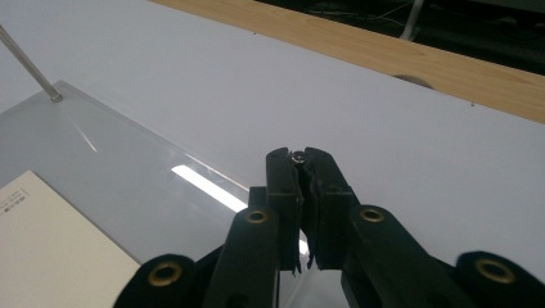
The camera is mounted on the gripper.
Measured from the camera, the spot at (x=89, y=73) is 0.246 metres away.
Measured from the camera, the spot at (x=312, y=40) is 0.307 metres away.
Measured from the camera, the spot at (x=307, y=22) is 0.333 metres away.
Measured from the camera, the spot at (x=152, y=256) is 0.143 metres away.
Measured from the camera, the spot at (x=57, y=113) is 0.213 metres away.
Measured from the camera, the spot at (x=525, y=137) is 0.188 metres away.
